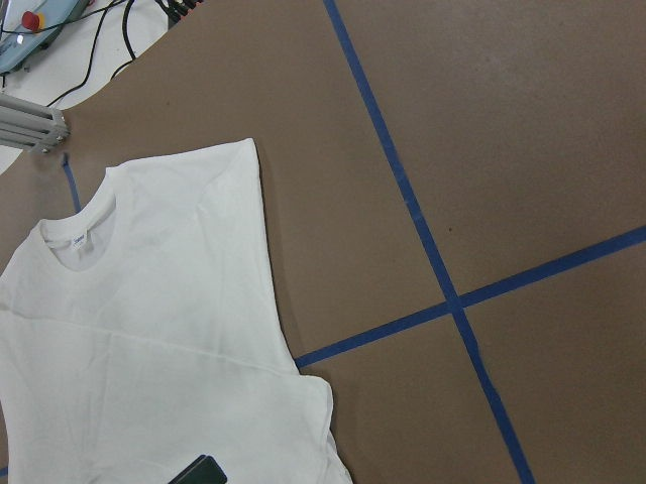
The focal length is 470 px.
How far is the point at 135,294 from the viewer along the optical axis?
540 mm

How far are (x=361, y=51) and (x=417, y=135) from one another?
9.8cm

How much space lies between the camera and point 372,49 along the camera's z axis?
0.42 metres

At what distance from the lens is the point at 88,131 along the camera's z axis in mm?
596

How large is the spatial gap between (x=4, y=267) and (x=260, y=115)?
47.1 cm

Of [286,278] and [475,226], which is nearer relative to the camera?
[475,226]

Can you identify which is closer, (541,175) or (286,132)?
(541,175)

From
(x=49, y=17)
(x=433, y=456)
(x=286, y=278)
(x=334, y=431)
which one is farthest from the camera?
(x=49, y=17)

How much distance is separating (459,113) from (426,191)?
0.07m

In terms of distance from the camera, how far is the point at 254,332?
45.8cm

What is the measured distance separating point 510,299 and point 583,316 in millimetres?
50

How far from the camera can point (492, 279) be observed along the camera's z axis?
0.36 metres

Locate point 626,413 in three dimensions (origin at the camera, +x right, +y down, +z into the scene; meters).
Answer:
(0.208, 0.120, 0.320)

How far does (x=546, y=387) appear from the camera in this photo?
34.3 cm

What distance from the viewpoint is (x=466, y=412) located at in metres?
0.37

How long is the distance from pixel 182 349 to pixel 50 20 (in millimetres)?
628

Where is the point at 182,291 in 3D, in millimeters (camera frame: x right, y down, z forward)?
(-154, 56, 507)

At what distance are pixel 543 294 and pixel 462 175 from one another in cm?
11.0

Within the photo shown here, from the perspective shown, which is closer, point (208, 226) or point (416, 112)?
point (416, 112)

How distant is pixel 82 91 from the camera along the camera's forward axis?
772 mm

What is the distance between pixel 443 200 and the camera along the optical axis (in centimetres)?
38.4

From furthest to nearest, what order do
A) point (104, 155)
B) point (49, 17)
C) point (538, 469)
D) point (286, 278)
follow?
point (49, 17), point (104, 155), point (286, 278), point (538, 469)

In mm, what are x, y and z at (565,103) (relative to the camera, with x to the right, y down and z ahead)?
(180, -102, 347)
